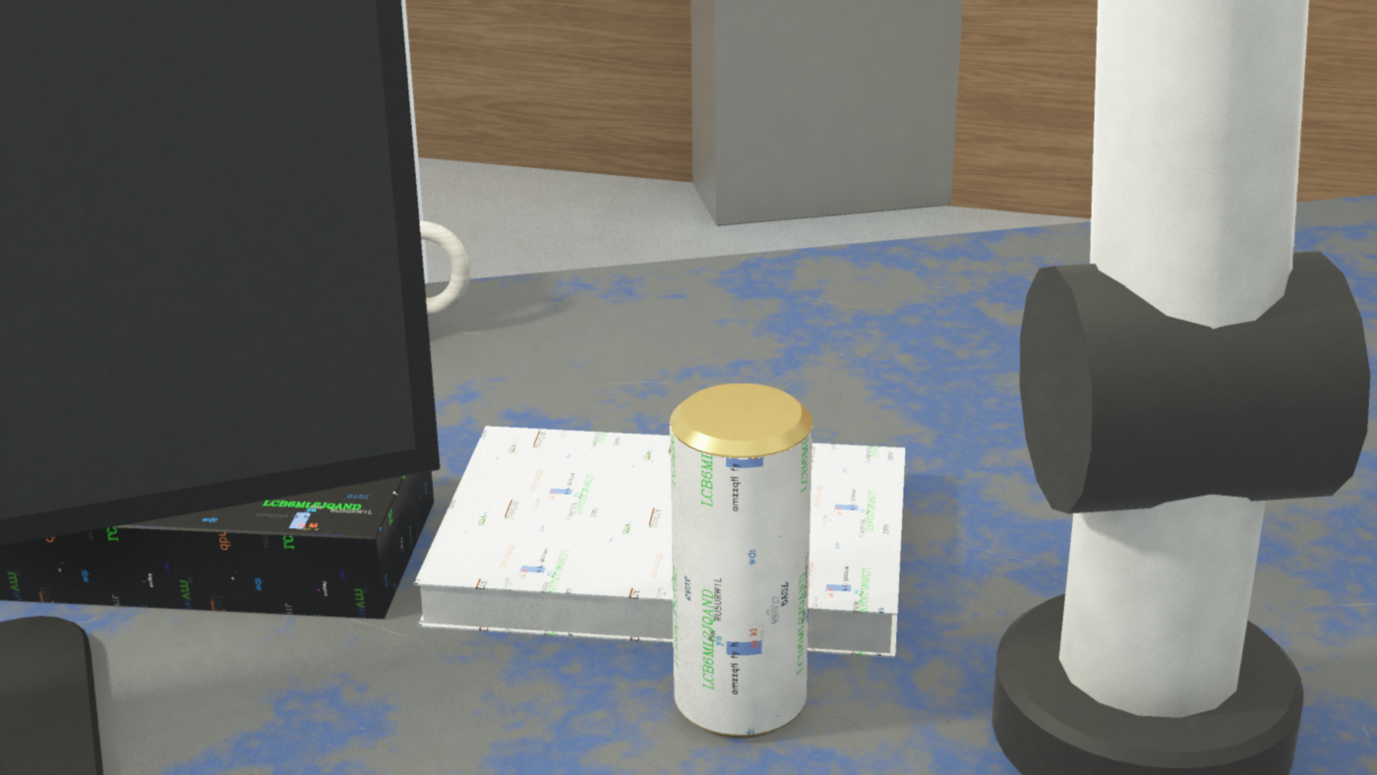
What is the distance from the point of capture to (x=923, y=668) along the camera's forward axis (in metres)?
0.777

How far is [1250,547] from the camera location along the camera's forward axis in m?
0.670

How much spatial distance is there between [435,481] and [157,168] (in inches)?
11.96

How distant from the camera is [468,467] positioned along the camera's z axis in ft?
2.898

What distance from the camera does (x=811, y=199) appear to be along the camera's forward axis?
11.058ft

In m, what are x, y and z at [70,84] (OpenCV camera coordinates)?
(-0.205, -0.101, 0.622)

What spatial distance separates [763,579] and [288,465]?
0.185 m

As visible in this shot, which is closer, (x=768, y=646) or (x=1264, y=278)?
(x=1264, y=278)

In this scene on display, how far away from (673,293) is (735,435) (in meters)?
0.435

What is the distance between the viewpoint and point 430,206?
3.460m

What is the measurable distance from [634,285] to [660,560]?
0.336m

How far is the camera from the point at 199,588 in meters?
0.814

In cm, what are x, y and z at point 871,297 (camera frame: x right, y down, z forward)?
(10.8, -5.3, 110.0)

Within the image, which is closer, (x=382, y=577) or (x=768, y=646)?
(x=768, y=646)

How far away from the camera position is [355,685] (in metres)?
0.771

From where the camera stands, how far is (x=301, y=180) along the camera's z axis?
0.663m

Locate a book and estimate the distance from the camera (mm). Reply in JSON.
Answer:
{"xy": [608, 541], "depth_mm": 825}

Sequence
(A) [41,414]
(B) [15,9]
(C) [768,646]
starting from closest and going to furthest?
(B) [15,9] → (A) [41,414] → (C) [768,646]
